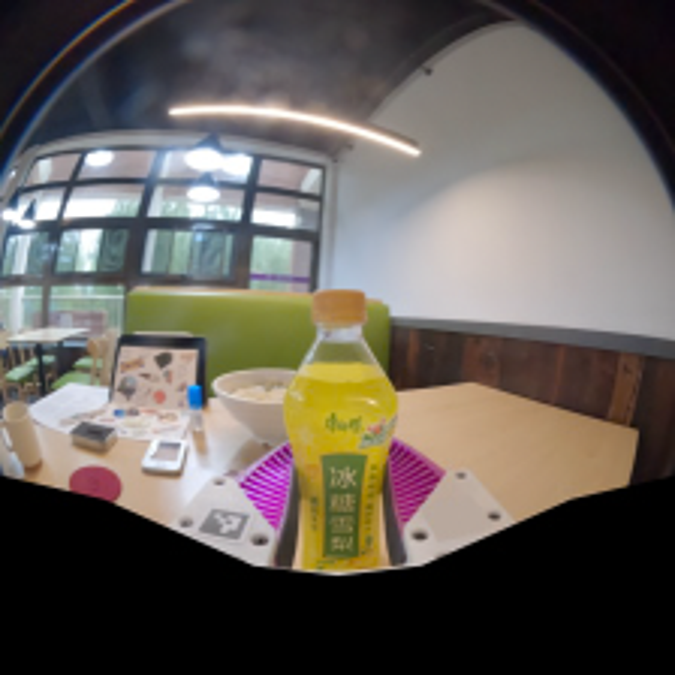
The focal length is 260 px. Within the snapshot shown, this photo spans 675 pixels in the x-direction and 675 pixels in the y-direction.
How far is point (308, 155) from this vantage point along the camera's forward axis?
2808 mm

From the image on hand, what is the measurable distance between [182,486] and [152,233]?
10.095 feet

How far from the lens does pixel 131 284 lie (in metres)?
2.177

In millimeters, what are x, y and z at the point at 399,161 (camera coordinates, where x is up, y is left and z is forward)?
(1387, -477, 1711)

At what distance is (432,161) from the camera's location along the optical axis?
4.508ft

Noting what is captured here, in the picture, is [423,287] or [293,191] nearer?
[423,287]

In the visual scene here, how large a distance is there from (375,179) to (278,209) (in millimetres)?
1369

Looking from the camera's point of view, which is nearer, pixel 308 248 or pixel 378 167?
pixel 378 167

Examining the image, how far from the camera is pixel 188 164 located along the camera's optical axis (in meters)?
2.239

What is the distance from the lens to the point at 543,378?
63.7 centimetres

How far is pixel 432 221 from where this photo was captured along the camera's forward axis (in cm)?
143.7

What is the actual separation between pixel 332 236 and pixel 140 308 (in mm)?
2445

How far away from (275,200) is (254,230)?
484 mm

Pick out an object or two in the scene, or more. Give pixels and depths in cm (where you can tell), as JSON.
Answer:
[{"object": "white bowl", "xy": [254, 402], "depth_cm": 30.8}, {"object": "yellow drink bottle", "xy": [342, 423]}, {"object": "table", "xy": [513, 438], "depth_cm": 40.5}]

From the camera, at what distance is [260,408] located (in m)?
0.312

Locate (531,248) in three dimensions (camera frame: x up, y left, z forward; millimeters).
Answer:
(371, -817, 842)

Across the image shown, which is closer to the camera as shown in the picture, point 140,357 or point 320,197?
point 140,357

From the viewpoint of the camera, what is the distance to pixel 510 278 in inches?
37.94
